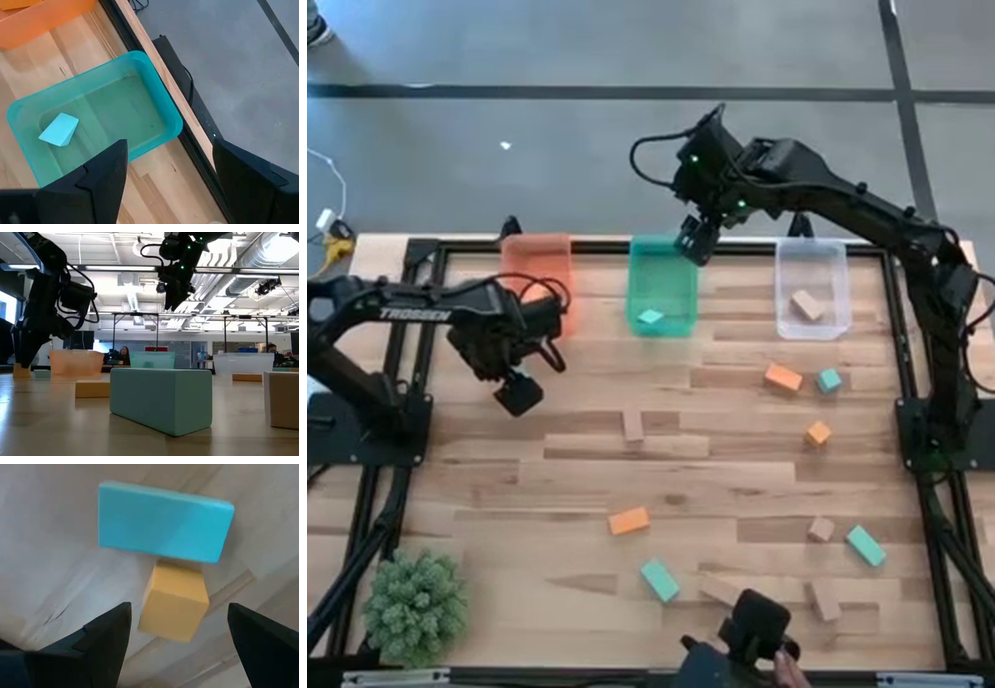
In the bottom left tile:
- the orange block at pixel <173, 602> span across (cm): 3.0
